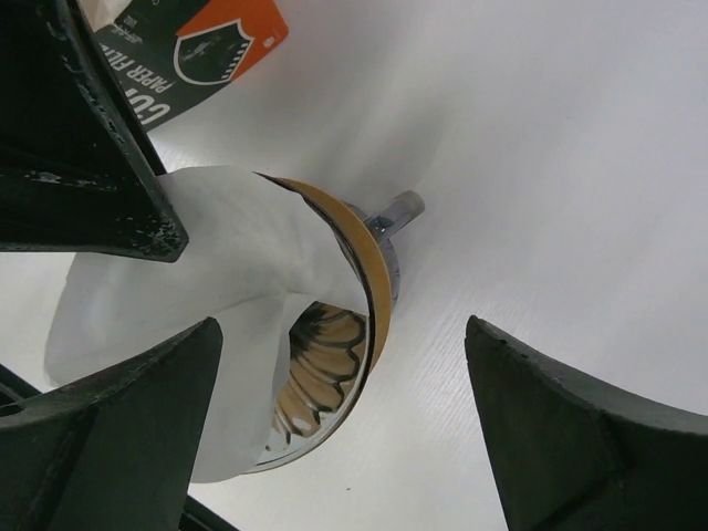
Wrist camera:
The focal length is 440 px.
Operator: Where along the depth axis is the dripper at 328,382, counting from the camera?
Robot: 16.2 centimetres, roughly.
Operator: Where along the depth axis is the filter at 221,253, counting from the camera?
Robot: 15.7 centimetres, roughly.
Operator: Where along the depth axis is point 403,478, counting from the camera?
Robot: 31.6 centimetres, roughly.
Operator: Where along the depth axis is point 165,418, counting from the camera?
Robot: 10.2 centimetres, roughly.
